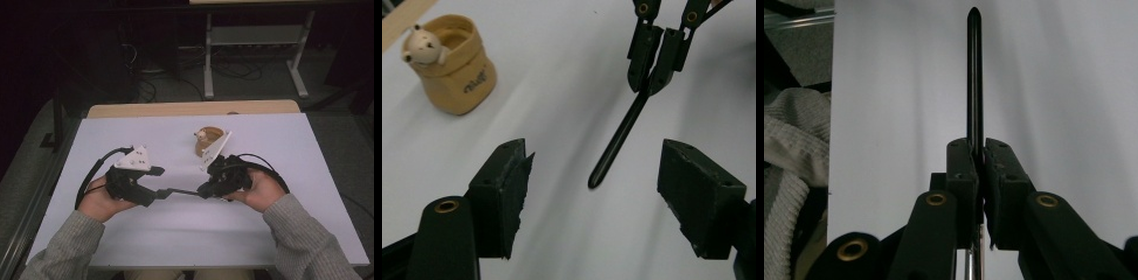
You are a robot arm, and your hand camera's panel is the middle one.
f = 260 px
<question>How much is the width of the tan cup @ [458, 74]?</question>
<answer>I'd estimate 7 cm.</answer>
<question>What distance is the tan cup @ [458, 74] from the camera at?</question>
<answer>Approximately 26 cm.</answer>
